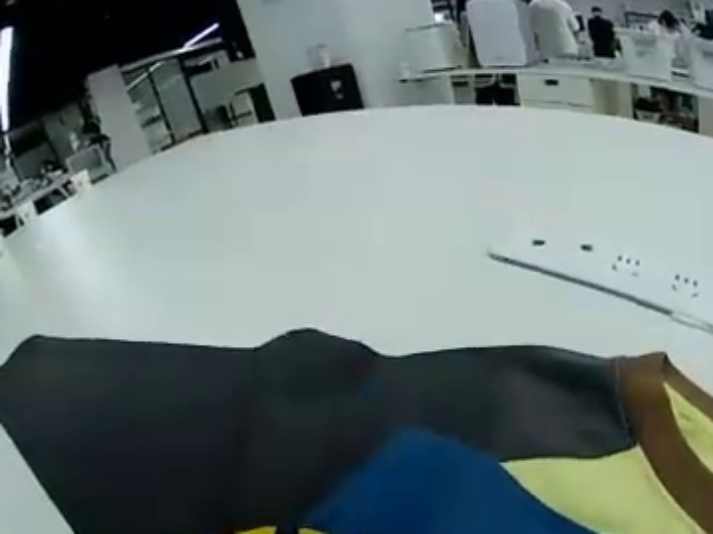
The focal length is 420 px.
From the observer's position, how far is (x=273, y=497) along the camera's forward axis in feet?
0.422

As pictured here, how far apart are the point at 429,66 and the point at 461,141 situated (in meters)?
1.916

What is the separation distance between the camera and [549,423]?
13.7 cm

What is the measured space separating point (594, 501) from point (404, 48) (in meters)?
2.905

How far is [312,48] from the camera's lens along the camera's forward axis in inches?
96.73

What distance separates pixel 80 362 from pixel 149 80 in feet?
19.874

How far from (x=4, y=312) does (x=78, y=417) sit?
0.343m

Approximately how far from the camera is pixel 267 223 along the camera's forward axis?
15.75 inches

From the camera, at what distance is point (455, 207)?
0.347 m

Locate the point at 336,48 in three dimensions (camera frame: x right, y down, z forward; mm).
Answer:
(-66, -1383, 2390)

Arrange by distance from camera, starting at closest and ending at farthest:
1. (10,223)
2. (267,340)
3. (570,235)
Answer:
(267,340) < (570,235) < (10,223)

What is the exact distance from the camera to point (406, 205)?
37.1 centimetres

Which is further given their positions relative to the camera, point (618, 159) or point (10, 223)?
point (10, 223)

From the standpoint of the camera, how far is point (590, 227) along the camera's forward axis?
27.9 centimetres

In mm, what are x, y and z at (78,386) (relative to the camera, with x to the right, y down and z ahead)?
(-176, 72, 216)

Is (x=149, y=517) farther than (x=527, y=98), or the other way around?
(x=527, y=98)

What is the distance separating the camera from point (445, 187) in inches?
15.61

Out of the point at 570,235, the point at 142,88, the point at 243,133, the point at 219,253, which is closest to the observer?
the point at 570,235

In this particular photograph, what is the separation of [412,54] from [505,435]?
2479 mm

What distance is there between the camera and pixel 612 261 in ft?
0.770

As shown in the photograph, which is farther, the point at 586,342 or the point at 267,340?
the point at 267,340

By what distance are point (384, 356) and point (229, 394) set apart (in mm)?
77

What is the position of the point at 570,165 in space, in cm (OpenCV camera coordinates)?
(23.6, -11.6, 40.7)
